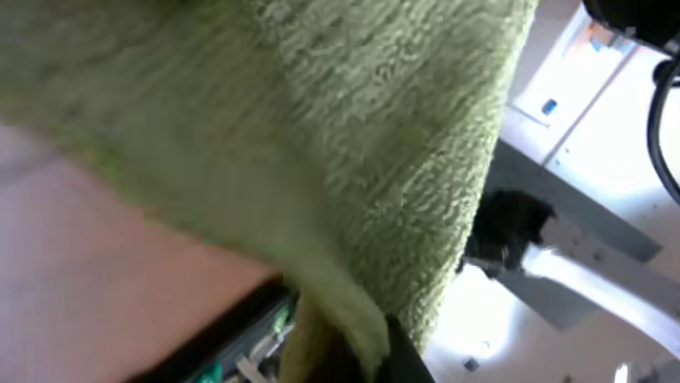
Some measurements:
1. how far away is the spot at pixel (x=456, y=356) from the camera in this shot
400 centimeters from the camera.
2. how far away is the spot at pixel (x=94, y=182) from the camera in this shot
14 centimeters from the camera.
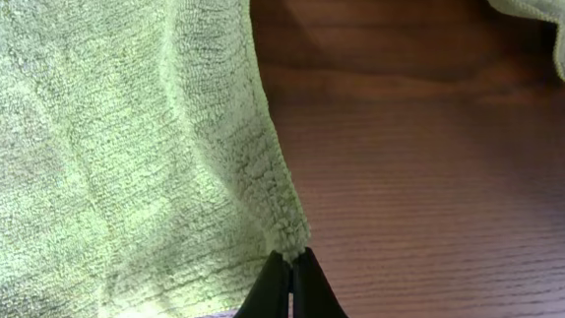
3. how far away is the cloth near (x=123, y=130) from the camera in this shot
18 centimeters from the camera.
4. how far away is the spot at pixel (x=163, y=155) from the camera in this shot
18 centimeters from the camera.
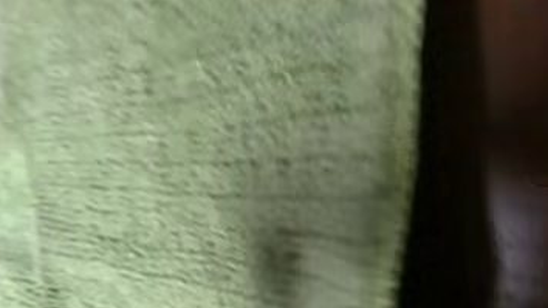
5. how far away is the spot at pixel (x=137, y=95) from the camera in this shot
11 centimeters from the camera.
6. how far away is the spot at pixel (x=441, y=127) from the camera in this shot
8 centimeters from the camera.
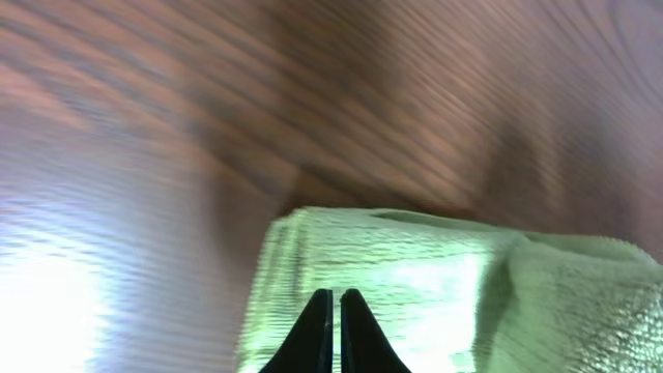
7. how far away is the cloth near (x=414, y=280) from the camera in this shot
19 centimeters from the camera.
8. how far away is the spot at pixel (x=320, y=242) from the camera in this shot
17 centimeters from the camera.
